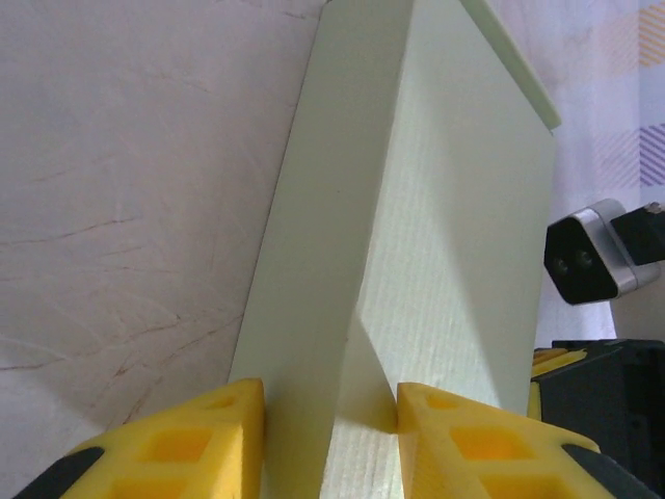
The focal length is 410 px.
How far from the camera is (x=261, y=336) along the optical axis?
0.097m

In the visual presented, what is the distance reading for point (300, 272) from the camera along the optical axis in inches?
3.75

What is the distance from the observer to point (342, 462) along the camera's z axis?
7.7 centimetres

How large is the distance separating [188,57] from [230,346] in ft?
0.243

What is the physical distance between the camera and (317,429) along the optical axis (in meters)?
0.078

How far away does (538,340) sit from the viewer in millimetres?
272

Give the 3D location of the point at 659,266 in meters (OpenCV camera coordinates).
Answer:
(0.138, 0.007, 0.167)

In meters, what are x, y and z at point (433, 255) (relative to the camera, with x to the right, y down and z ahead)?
(0.027, 0.001, 0.102)

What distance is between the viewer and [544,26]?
281 millimetres

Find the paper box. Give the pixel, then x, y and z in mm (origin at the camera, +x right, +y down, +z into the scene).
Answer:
(416, 208), at (22, -10, 98)

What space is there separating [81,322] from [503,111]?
0.430ft

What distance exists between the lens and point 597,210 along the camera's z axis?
6.89 inches

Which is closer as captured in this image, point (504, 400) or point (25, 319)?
point (25, 319)

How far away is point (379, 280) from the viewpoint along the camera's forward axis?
88 millimetres

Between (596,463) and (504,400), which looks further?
(504,400)

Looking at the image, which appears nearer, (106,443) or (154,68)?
(106,443)

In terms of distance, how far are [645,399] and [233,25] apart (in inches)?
7.45

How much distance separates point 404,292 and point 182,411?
5.2cm
